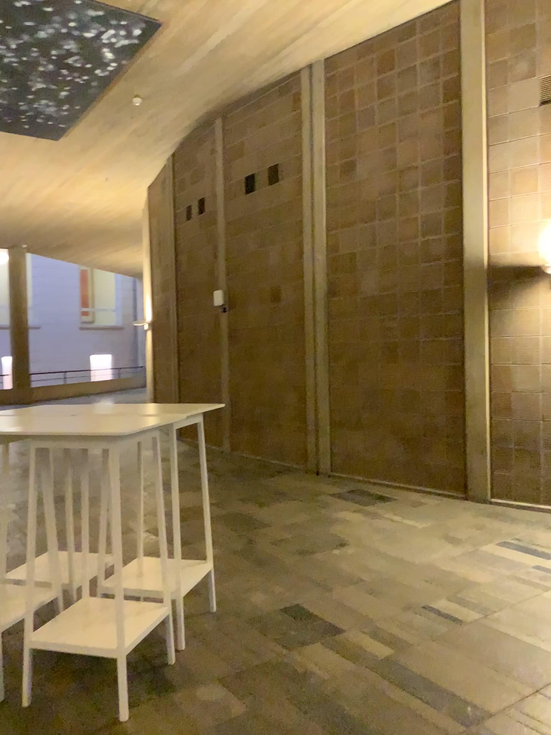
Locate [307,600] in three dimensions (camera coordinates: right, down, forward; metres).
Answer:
(0.19, 1.41, 3.57)

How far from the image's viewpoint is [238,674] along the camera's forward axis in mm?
2785

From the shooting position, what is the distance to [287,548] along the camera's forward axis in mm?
4457

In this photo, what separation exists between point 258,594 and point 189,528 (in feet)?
3.92

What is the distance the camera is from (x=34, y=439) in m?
2.78

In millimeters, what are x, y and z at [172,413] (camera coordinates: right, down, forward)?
(-509, 269, 3043)

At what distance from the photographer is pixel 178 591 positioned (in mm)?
3062

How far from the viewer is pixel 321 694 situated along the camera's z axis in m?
2.62

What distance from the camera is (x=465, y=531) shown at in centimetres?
470

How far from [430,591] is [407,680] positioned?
102 cm

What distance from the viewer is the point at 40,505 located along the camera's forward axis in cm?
329

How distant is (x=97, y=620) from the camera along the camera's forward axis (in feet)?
8.90

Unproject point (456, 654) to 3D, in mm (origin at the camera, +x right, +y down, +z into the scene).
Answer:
(871, 1412, 2920)

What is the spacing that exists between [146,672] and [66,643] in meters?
0.49

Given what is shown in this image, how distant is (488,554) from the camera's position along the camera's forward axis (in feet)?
14.0
